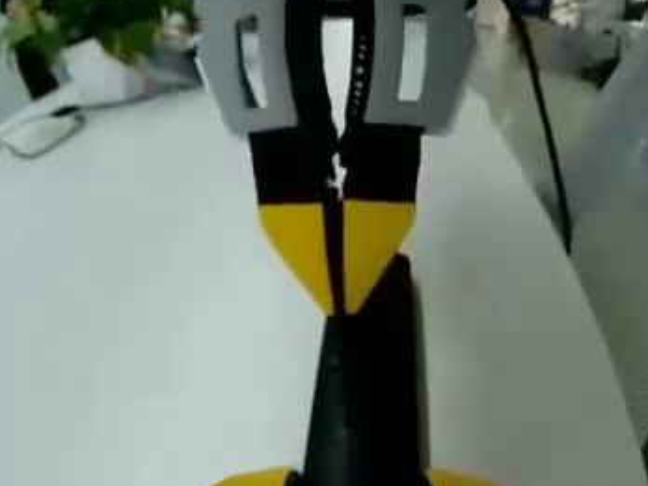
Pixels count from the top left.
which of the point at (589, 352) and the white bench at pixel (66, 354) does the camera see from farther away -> the white bench at pixel (66, 354)
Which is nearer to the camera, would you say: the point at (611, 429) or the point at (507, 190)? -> The point at (611, 429) is closer.
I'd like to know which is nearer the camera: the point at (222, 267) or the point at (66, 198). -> The point at (222, 267) is closer.
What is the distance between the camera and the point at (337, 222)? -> It's 121 mm away.
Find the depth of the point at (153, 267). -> Around 220 mm.
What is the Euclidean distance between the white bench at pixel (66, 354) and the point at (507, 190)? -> It comes to 298 mm.
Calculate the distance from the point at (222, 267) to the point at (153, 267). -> roughly 46 mm
